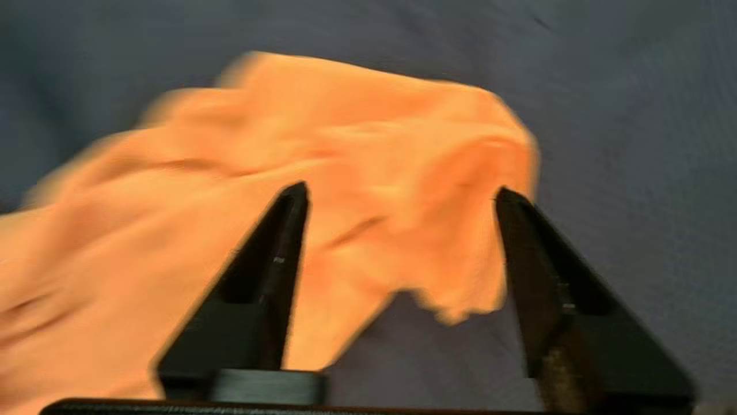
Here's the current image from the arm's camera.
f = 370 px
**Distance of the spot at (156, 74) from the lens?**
23.1 cm

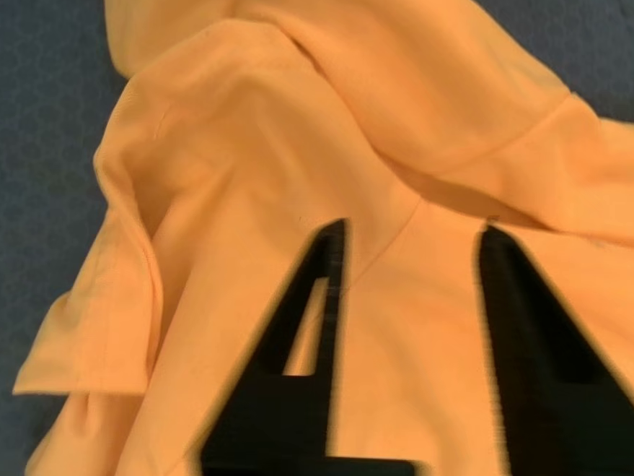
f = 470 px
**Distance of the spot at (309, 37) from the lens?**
16.4 cm

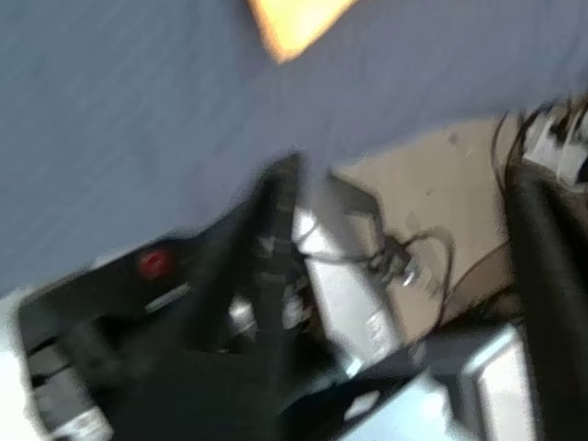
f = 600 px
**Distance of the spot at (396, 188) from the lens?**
103.2 cm

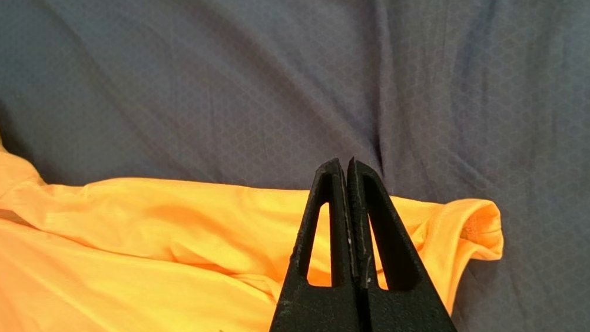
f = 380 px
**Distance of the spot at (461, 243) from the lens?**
23.6 cm

